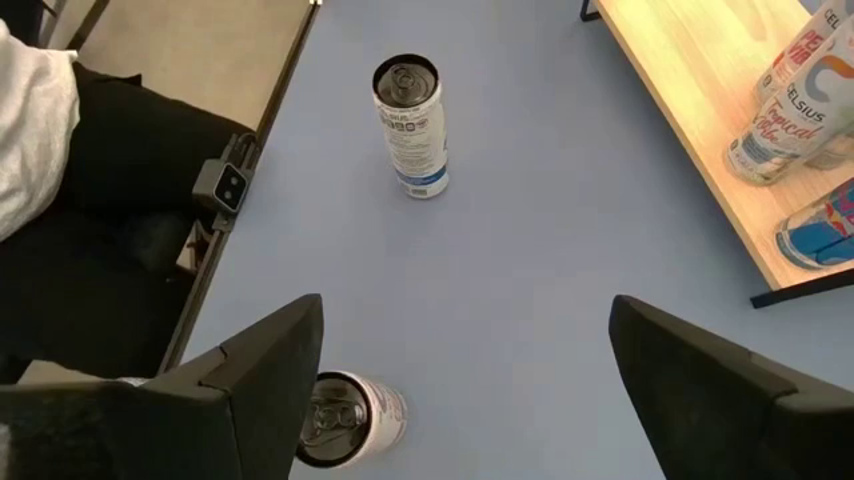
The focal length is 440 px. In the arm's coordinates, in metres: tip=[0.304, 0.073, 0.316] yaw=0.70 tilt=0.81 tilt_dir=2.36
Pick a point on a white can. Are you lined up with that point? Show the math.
White can: at (790, 66)
Spot straight below the gripper: (479, 411)
Gap right in the picture ≈ 0.260 m
Gap up in the picture ≈ 0.245 m
Picture right, in the arm's axes = (cos(yaw), sin(yaw)) = (cos(0.70), sin(0.70)) = (0.765, 0.644)
Picture up, in the arm's axes = (-sin(yaw), cos(yaw)) = (-0.644, 0.765)
Move = gap right × picture right + gap up × picture up = 0.260 × (0.765, 0.644) + 0.245 × (-0.644, 0.765) = (0.041, 0.355) m
Goal = tip + move = (0.304, 0.073) + (0.041, 0.355) = (0.345, 0.428) m
Distance to move = √(0.041² + 0.355²) = 0.357 m
Lined up (within 0.02 m)? 0.357 ≥ 0.02, so no
